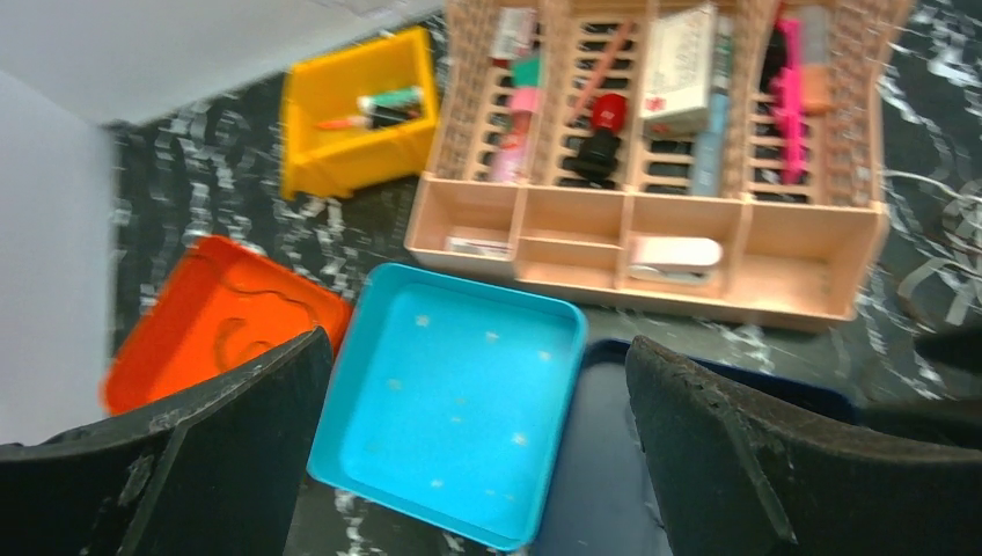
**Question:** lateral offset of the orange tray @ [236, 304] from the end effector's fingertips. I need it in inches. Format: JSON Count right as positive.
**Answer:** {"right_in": -9.8}

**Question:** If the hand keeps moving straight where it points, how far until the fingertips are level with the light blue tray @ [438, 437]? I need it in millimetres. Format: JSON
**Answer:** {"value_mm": 90}

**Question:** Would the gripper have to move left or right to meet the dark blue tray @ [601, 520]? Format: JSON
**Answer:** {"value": "right"}

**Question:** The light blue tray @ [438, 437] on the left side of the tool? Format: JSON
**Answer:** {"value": true}

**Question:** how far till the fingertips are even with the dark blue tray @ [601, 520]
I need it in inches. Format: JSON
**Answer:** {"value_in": 0.8}

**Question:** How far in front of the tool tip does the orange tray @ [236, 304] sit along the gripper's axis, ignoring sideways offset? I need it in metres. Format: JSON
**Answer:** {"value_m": 0.228}

